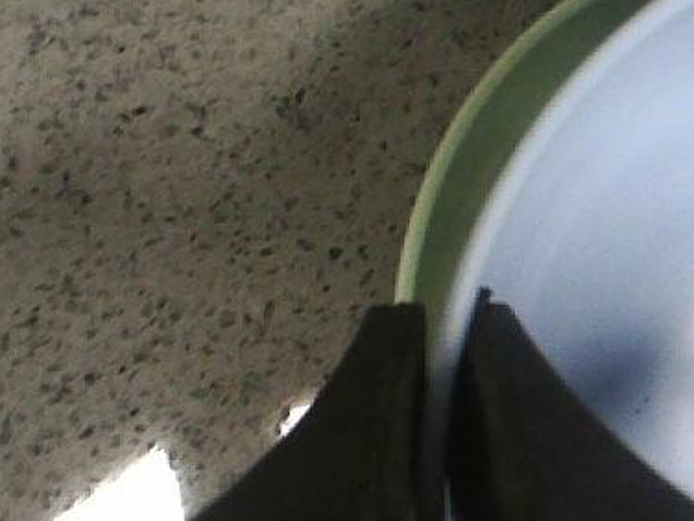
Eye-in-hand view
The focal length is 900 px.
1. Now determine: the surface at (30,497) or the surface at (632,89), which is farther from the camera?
surface at (30,497)
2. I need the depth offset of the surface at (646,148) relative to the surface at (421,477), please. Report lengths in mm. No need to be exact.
37
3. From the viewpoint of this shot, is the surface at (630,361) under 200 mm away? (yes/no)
yes
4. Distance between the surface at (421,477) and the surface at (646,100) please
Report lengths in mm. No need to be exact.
68
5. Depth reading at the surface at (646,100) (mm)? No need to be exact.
136
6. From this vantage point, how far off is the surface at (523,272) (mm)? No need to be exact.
147
